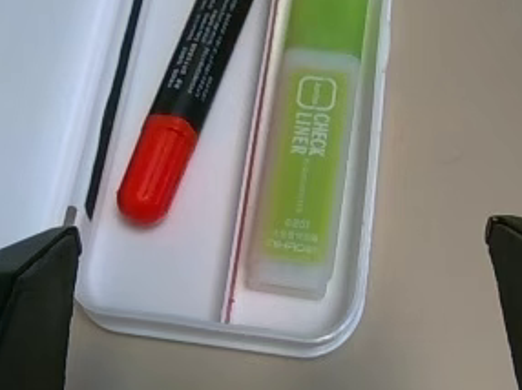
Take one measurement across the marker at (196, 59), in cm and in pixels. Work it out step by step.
Physical span ≈ 1.7 cm
Endpoints: (175, 51), (224, 70)
Span in the image = √((224 − 175)² + (70 − 51)²) = 53 px
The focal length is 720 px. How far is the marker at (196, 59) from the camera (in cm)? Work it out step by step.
Distance = focal length × physical span ÷ span in the image = 720 × 1.7 ÷ 53 = 23.1 cm
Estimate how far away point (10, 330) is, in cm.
9.2
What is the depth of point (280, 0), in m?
0.25
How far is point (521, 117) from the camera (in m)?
0.23
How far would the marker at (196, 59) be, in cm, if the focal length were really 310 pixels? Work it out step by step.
Distance = focal length × physical span ÷ span in the image = 310 × 1.7 ÷ 53 = 9.9 cm
